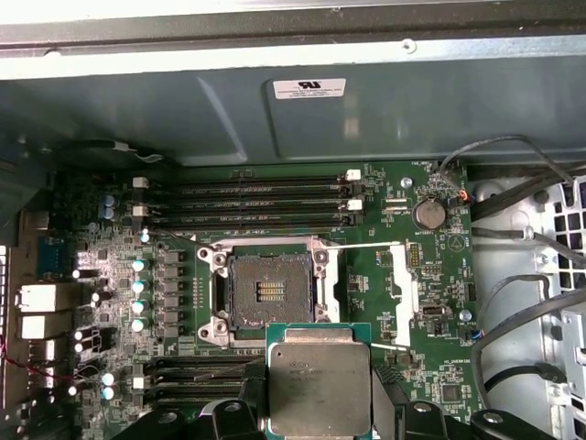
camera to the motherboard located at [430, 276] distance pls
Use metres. 0.253 meters
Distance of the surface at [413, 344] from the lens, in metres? 0.249 meters
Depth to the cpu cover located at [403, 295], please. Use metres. 0.252 meters
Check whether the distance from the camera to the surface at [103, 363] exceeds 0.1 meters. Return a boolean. True
